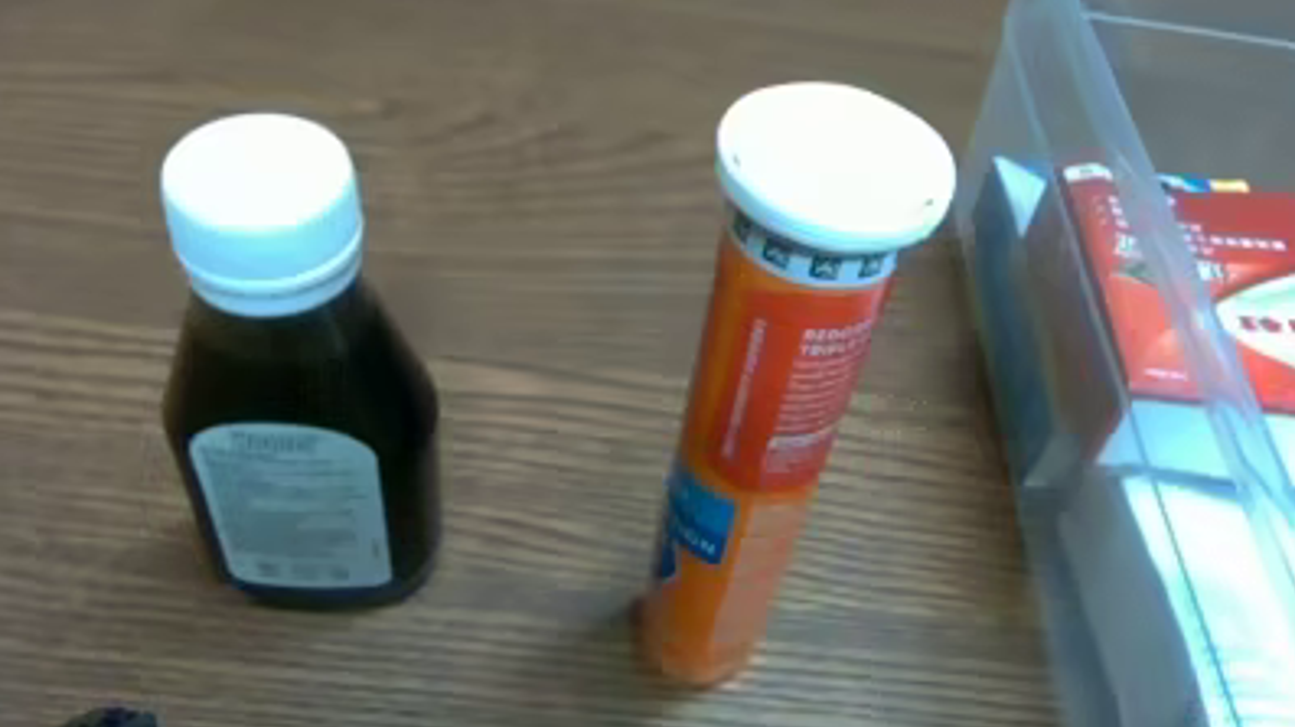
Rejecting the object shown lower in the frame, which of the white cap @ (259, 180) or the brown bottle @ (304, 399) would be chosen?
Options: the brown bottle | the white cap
the white cap
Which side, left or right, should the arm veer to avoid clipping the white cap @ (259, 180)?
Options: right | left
right
